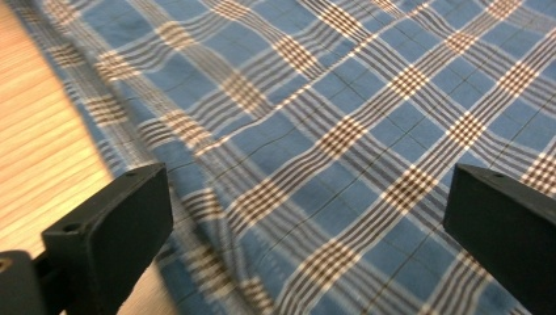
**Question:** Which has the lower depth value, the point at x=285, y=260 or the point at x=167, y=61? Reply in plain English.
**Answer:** It's the point at x=285, y=260.

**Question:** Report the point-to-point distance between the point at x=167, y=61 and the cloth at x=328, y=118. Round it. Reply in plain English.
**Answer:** ~9 centimetres

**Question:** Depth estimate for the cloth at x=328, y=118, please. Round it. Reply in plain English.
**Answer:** Its depth is about 13 centimetres.

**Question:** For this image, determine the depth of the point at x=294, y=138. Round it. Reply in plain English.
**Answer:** Depth: 13 centimetres.

